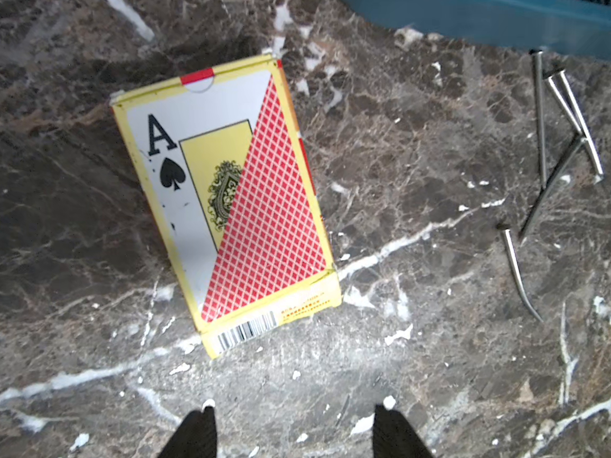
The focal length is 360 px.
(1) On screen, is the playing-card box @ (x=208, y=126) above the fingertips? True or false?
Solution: True
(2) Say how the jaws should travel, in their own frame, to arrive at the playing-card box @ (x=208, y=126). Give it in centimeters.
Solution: 3cm left; 6cm up; 8cm forward
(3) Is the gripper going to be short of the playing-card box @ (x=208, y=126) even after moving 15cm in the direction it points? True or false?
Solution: False
